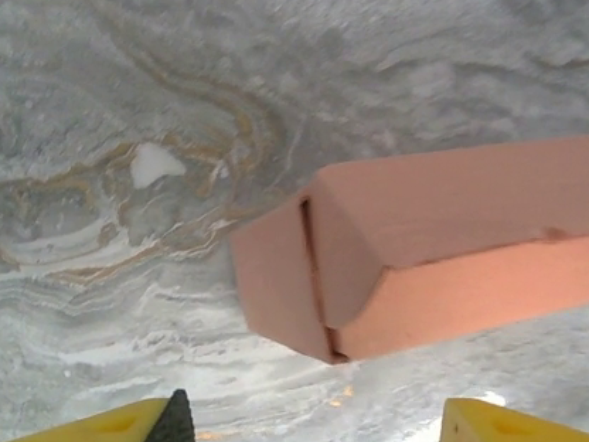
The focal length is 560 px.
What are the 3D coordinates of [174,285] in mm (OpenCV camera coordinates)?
(-49, 27, 230)

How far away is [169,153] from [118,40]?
2.04 inches

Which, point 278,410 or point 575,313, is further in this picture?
point 575,313

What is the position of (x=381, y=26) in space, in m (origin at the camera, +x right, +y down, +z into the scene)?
(0.041, -0.091, 0.258)

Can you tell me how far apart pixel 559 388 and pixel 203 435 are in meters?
0.169

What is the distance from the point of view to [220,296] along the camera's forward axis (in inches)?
9.18

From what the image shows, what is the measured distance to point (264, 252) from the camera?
0.611 feet

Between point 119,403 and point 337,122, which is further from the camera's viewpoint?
point 337,122

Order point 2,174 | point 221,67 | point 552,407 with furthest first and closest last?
point 552,407, point 221,67, point 2,174

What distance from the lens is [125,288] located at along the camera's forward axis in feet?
0.740

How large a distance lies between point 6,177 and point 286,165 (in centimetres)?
11.3

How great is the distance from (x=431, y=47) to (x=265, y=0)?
81mm

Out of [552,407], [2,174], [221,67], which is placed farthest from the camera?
[552,407]

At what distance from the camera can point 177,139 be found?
234 mm

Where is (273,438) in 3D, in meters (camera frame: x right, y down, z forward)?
(-0.009, 0.092, 0.234)

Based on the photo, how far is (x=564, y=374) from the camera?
26.5cm

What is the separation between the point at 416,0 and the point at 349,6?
0.035 metres

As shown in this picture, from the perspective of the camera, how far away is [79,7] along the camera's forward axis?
230 millimetres

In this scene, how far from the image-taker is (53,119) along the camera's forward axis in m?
0.224

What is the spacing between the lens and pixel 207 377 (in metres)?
0.230

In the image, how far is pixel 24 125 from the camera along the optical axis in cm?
22.2

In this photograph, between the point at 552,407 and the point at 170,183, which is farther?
the point at 552,407
